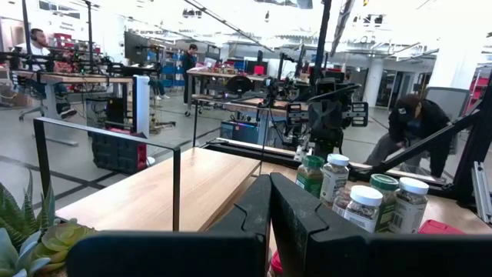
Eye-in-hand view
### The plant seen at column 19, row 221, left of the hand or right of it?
Should be left.

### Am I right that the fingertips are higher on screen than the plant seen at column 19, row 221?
Yes.

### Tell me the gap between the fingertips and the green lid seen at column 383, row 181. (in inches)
roughly 15.8 inches

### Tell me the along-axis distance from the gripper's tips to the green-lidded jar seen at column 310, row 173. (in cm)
About 36.4 centimeters, forward only.

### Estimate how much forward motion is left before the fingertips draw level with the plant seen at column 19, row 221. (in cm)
9.1 centimeters along the approach axis.

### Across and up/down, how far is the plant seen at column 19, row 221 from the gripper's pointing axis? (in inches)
Shift 8.7 inches left and 3.7 inches down.

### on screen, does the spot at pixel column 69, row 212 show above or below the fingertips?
In the image, the spot at pixel column 69, row 212 is below the fingertips.

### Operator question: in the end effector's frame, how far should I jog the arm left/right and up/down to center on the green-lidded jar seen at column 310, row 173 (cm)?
It's 11.7 centimeters right and 18.3 centimeters down.

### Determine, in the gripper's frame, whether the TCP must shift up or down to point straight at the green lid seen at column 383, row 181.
You'd move down.

